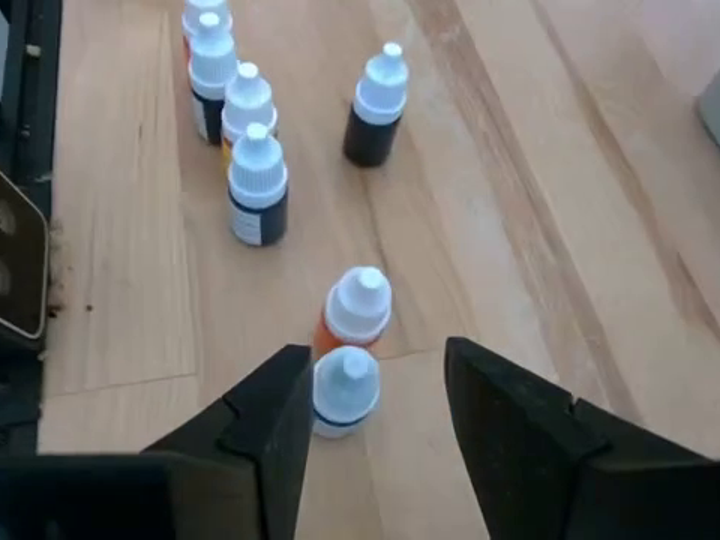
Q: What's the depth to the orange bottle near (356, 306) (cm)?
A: 12.2 cm
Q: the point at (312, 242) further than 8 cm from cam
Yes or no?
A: Yes
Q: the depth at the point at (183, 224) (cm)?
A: 16.9 cm
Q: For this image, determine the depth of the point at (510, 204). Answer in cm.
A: 19.6 cm
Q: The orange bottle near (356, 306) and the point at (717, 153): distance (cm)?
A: 20.5 cm
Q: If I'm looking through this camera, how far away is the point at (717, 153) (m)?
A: 0.229 m
